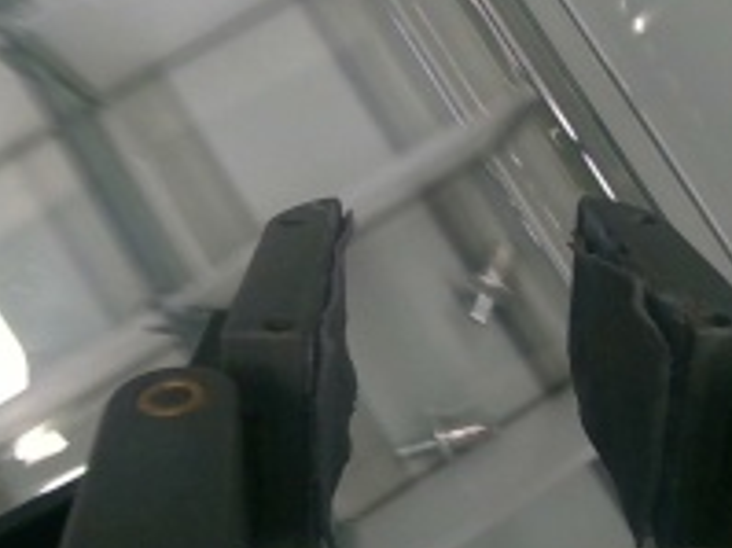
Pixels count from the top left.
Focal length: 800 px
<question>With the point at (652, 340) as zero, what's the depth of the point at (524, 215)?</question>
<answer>Estimated 7.9 centimetres.</answer>
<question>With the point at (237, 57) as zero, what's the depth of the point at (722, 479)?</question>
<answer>Estimated -8.1 centimetres.</answer>
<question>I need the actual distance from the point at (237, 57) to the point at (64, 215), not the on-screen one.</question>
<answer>About 4.6 centimetres apart.</answer>
